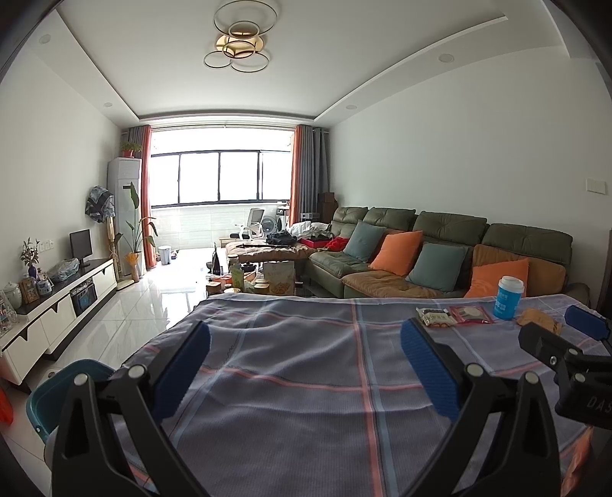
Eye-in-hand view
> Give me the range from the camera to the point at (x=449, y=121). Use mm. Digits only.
1522
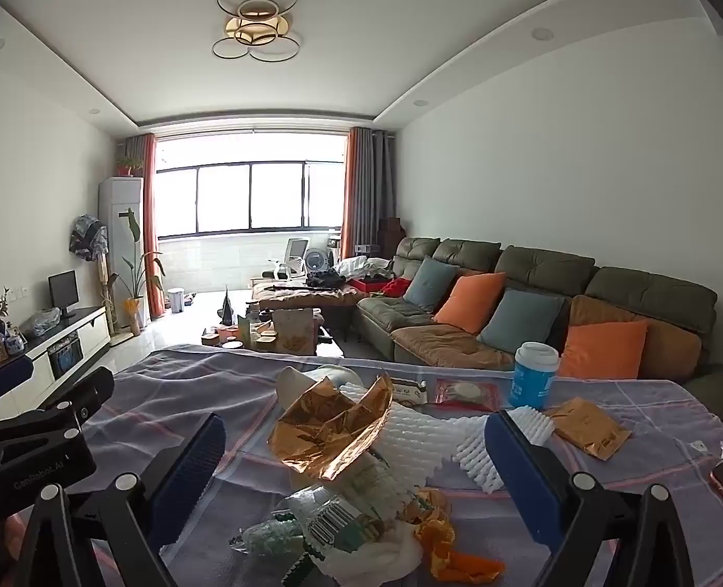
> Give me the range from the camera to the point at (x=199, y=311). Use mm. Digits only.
3363
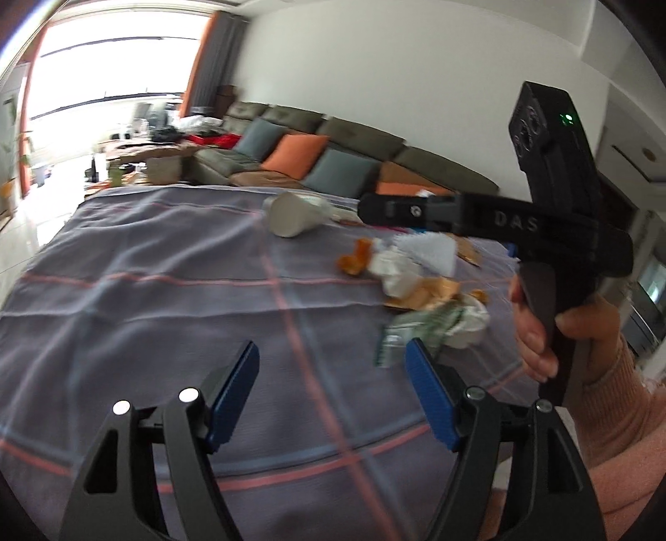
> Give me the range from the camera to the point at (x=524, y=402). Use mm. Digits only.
180
